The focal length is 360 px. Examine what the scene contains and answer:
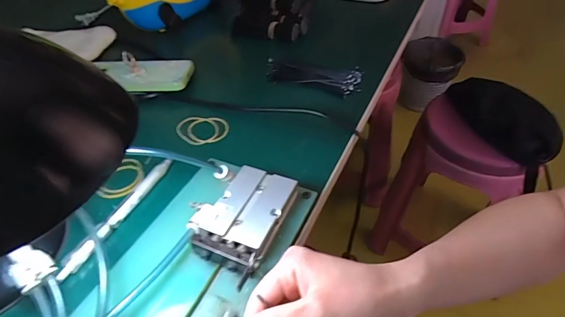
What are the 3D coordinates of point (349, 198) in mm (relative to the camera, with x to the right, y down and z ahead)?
(231, 137, 1231)

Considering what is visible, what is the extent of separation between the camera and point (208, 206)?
1.010 ft

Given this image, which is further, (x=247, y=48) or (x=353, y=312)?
(x=247, y=48)

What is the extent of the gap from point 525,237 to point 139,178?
35.4 cm

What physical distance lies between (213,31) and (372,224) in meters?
0.835

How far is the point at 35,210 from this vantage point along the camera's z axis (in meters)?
0.143

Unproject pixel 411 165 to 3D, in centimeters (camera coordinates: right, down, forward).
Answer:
(31.0, 1.8, 86.3)

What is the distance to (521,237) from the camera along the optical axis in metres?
0.292

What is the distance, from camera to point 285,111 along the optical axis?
413 mm

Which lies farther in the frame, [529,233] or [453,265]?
[529,233]

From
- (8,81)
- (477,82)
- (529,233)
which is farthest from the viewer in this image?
(477,82)

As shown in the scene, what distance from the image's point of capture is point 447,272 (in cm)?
26.0

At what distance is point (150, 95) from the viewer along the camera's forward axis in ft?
1.541

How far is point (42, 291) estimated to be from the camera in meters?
0.257

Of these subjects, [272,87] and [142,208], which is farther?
[272,87]

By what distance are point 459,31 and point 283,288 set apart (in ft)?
7.031

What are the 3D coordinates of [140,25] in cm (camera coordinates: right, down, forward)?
(-22.9, -21.5, 58.0)

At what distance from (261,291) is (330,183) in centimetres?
13.9

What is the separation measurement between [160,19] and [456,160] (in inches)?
25.88

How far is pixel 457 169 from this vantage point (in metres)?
0.801

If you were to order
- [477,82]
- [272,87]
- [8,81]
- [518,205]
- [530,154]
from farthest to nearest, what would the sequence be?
[477,82], [530,154], [272,87], [518,205], [8,81]

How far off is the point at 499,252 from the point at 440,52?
1.525m

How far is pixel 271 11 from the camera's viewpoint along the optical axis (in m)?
0.598
